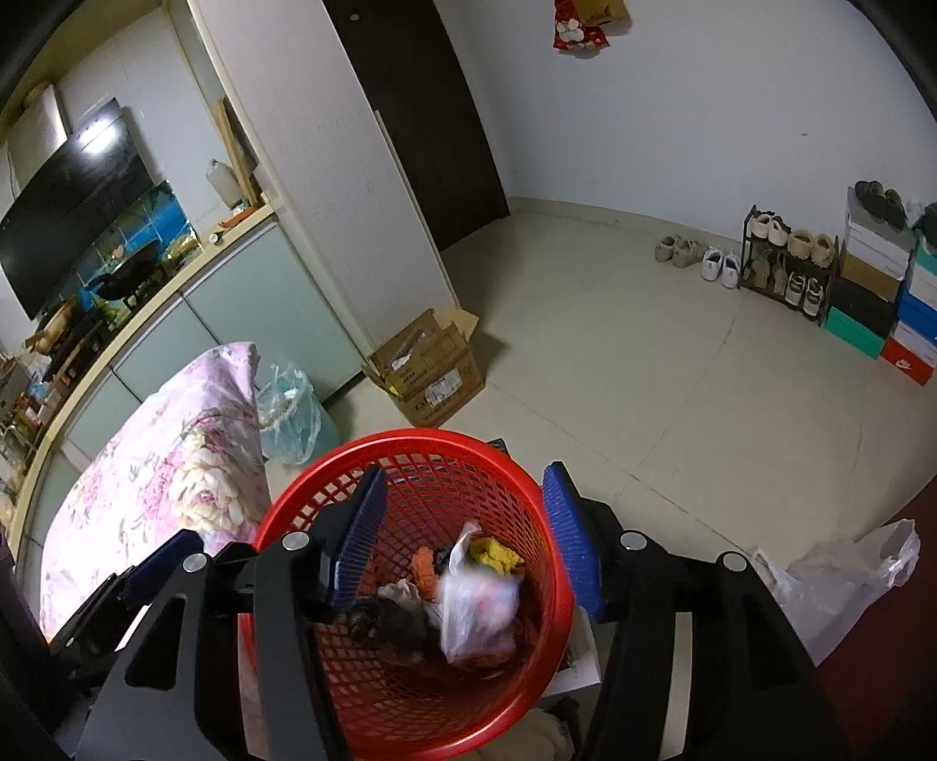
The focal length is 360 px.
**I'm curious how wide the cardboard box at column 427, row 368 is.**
Approximately 0.306 m.

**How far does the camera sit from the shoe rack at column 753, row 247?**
Approximately 0.981 m.

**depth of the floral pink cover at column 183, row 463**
Approximately 0.265 m.

